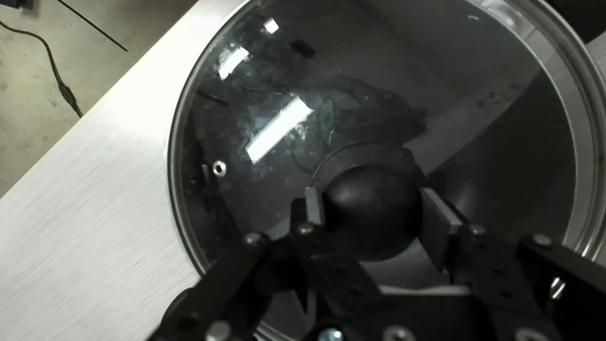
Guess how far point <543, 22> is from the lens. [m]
Its depth is about 0.191 m.
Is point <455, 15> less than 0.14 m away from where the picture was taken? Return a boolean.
false
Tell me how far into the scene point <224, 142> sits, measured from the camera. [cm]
It's about 23.1 cm away.
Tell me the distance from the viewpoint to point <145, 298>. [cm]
38.4 cm, roughly.
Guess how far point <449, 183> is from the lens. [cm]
I'd estimate 21.7 cm.
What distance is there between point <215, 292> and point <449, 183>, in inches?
~6.7 in
